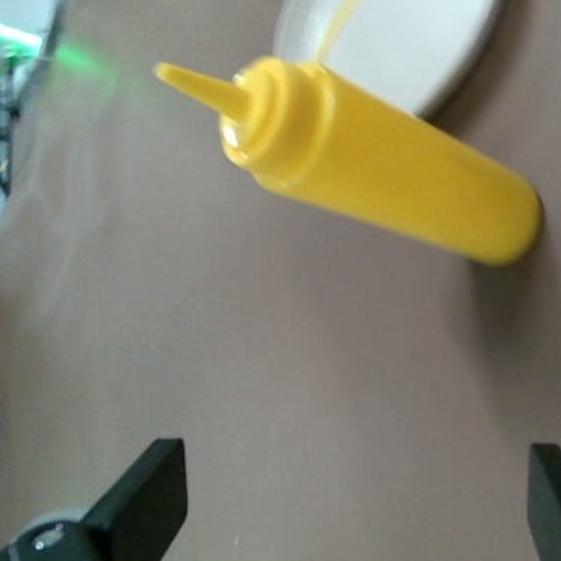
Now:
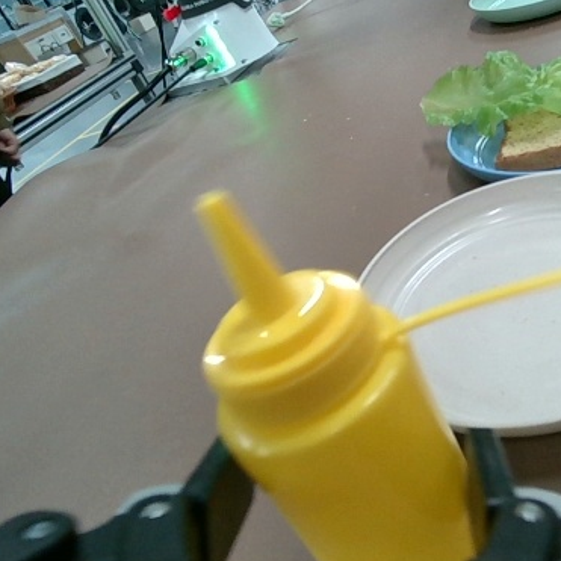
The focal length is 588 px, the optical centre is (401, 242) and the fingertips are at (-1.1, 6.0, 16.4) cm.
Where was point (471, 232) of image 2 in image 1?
[320, 5]
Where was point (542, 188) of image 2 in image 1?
out of view
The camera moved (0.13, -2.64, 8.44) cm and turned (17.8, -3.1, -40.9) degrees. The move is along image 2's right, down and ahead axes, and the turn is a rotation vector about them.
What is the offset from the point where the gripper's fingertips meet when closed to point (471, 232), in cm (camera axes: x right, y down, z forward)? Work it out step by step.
Same point in image 1: (320, 5)
Lens distortion: small
With the camera's turn undone = (320, 5) rotated by (-17.8, 3.1, 40.9) degrees = (456, 201)
Disparity in y = 201 - 232 = -31 px
Pixels from centre = 201 - 242 = -41 px
Depth = (focal length * move down - pixels from centre * move ahead) / disparity = (588 * (-2.64) - (-41) * 8.44) / (-31) = (-1552.32 - (-346.04)) / (-31) = -1206.28 / (-31) = 38.9 cm
Right of the camera = (x - centre x) * depth / focal length = (471 - 401) * 38.9 / 588 = 4.6 cm
Down from the camera = (y - centre y) * depth / focal length = (232 - 242) * 38.9 / 588 = -0.7 cm
From the fingertips = (right, down, depth) - fingertips = (4.6, -0.7, 38.9) - (-1.1, 6.0, 16.4) = (5.7, -6.7, 22.5) cm
If I closed now, would that point be between the fingertips? no
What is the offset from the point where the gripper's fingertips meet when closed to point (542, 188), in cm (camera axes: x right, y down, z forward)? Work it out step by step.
Same point in image 1: out of view, so can't triangulate
Depth by eye ≈ 38.0 cm
Right of the camera = (x - centre x) * depth / focal length = (542 - 401) * 38.0 / 588 = 9.1 cm
Down from the camera = (y - centre y) * depth / focal length = (188 - 242) * 38.0 / 588 = -3.5 cm
From the fingertips = (right, down, depth) - fingertips = (9.1, -3.5, 38.0) - (-1.1, 6.0, 16.4) = (10.2, -9.5, 21.6) cm
If I closed now, would that point be between the fingertips? no
